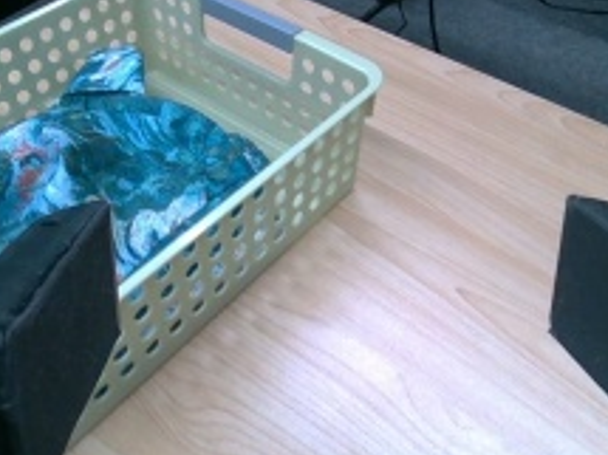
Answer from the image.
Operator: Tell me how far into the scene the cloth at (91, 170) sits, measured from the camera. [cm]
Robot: That's 30.1 cm.
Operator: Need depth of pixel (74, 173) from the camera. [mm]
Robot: Approximately 288 mm.
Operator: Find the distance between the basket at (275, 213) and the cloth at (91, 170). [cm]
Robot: Around 9.4 cm.
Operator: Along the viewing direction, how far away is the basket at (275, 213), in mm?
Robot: It's roughly 312 mm from the lens.
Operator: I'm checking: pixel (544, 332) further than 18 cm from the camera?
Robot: yep
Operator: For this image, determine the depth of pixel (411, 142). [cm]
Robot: About 41.3 cm from the camera.
